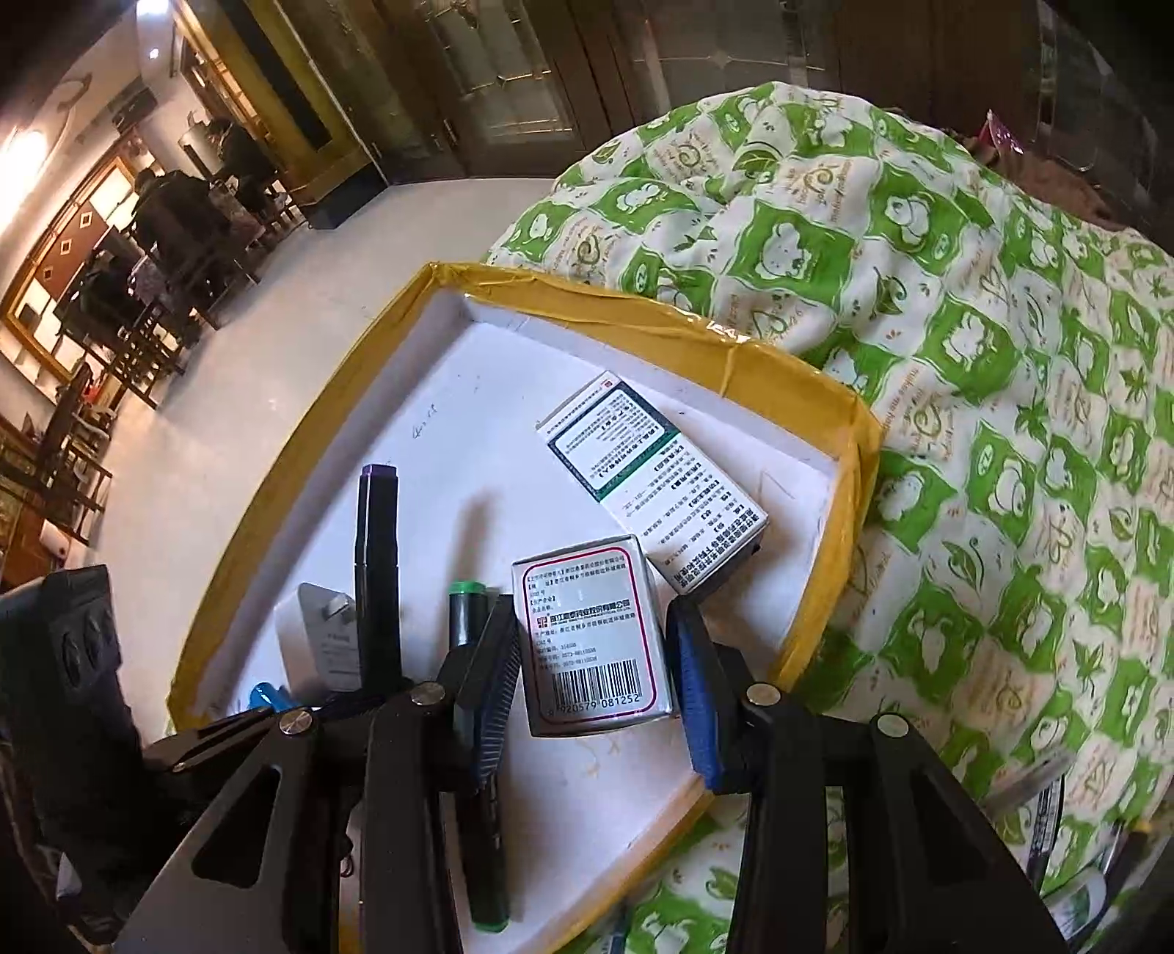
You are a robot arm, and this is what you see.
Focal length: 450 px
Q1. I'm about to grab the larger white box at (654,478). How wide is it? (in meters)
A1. Probably around 0.032 m.

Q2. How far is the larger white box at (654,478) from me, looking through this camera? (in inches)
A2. Close to 5.2 in.

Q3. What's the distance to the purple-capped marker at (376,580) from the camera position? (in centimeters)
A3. Estimated at 14.3 cm.

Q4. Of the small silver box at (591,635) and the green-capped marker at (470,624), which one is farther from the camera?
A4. The green-capped marker is farther.

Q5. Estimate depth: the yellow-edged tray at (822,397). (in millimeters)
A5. Looks like 124 mm.

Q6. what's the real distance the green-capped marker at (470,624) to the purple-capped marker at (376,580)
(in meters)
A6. 0.037 m or so.

